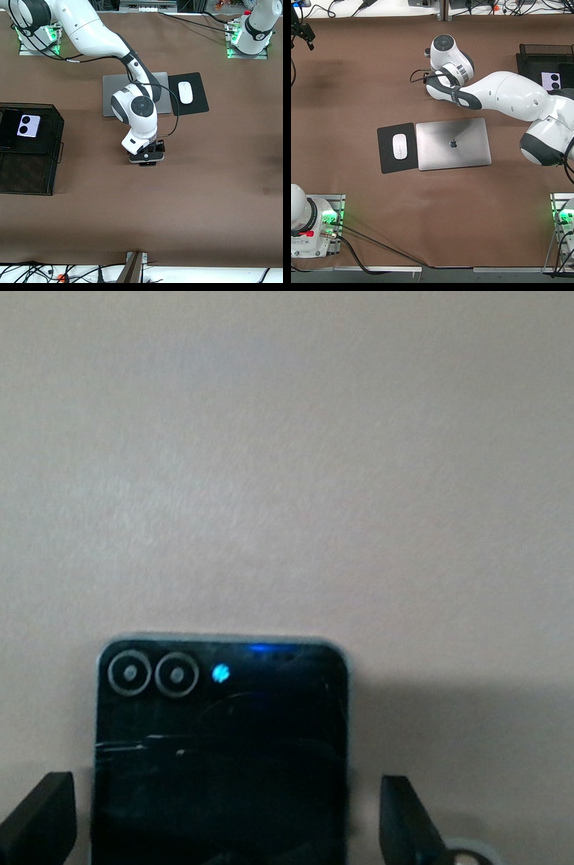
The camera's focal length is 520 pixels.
What lateral and vertical jog brings the TCP onto the line toward the small squarish black phone at (219, 780)? No need to be exact. Answer in a sentence. Move 0 centimetres to the left and 1 centimetre up to align with the small squarish black phone at (219, 780).
Give me the range from the camera to the small squarish black phone at (219, 780). No need to be exact. Tell me briefly. 15 centimetres, roughly.
